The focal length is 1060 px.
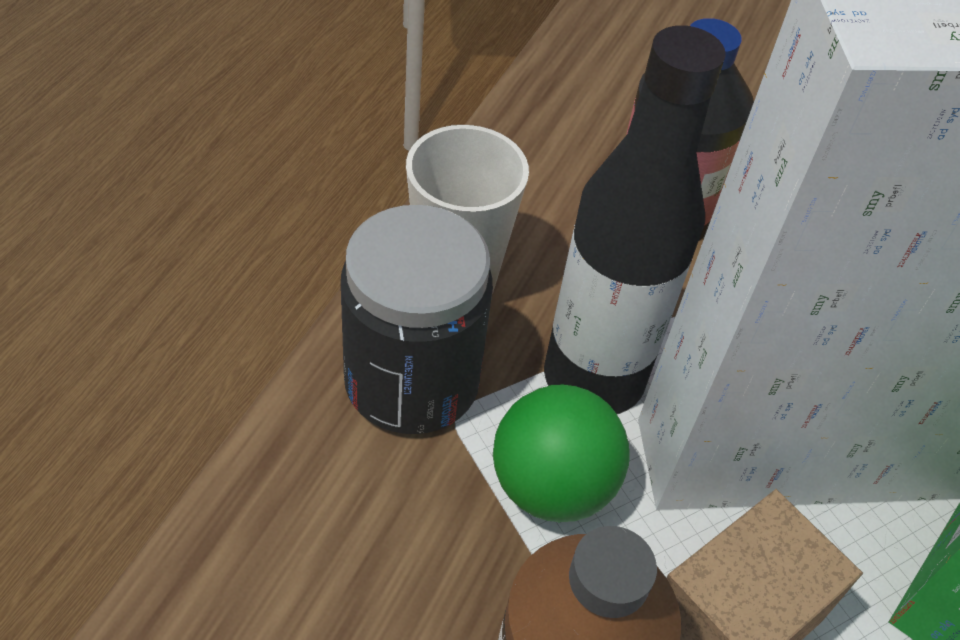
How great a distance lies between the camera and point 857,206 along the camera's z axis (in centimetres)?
38.4

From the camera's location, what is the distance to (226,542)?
1.751 feet

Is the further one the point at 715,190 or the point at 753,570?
the point at 715,190

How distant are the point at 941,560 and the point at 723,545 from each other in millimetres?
106

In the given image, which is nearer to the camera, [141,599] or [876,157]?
[876,157]

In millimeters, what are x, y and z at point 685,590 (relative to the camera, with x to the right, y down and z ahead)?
(91, 120, 472)

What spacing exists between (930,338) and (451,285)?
214mm

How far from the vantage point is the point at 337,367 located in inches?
23.80

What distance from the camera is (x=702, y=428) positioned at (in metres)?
0.499

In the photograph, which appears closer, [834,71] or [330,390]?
[834,71]

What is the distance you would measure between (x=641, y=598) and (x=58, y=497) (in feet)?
4.484

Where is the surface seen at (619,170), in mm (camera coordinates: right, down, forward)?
(63, -67, 477)

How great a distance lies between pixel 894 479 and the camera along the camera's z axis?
0.557m

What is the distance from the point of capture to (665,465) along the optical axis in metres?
0.543

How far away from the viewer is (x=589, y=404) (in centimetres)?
52.1

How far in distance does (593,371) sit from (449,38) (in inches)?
72.31

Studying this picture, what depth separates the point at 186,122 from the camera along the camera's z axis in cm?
205.9
